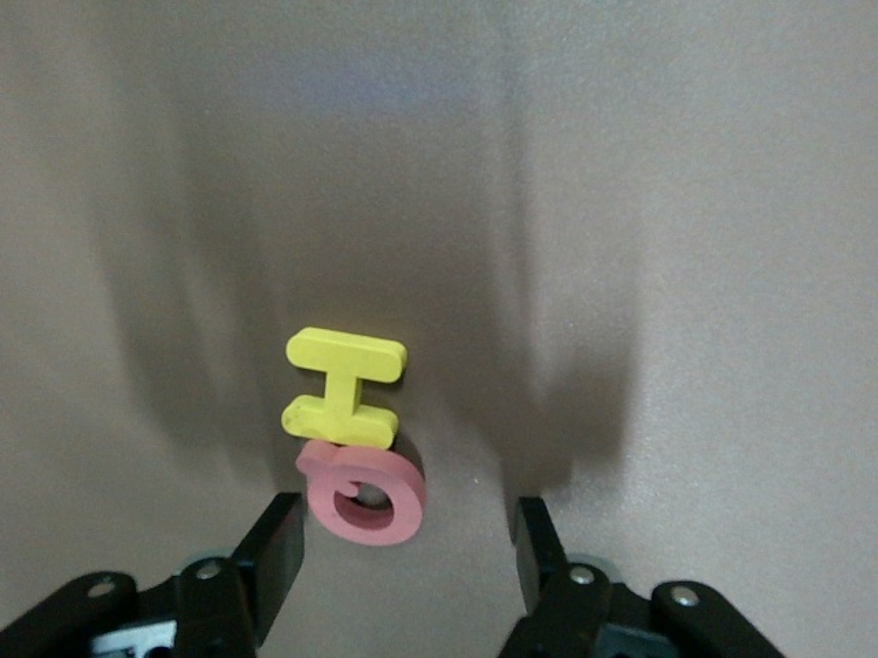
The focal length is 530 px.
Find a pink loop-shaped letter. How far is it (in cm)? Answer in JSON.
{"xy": [336, 472], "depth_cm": 13.9}
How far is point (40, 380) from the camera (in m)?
0.160
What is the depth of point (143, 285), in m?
0.149
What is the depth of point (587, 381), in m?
0.141
